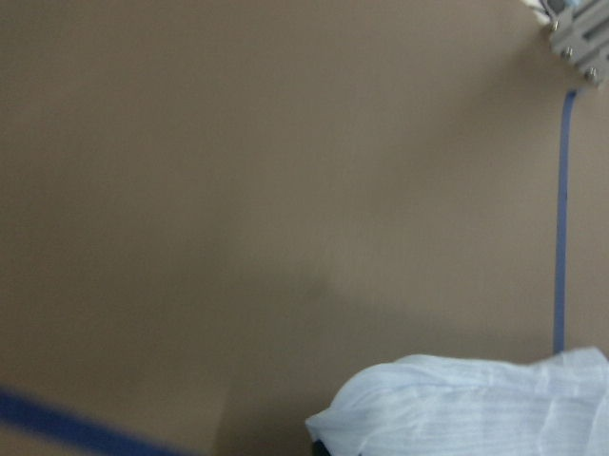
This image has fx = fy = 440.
Question: Range to the spot at pixel (443,401) in centimetres? No need to be exact.
Answer: 23 cm

Question: What's the camera depth reading for the spot at pixel (323,222) in centimetres? No need to be exact.
Answer: 24 cm

Question: Who's farther from the camera here, the spot at pixel (16,231) or the spot at pixel (479,398)?
Answer: the spot at pixel (479,398)

Question: The spot at pixel (249,425) closer than the spot at pixel (332,182)?
Answer: yep

Question: How far away does the spot at pixel (246,214) sit from the point where this was shot in centimetres? No need to be exact.
Answer: 22 cm

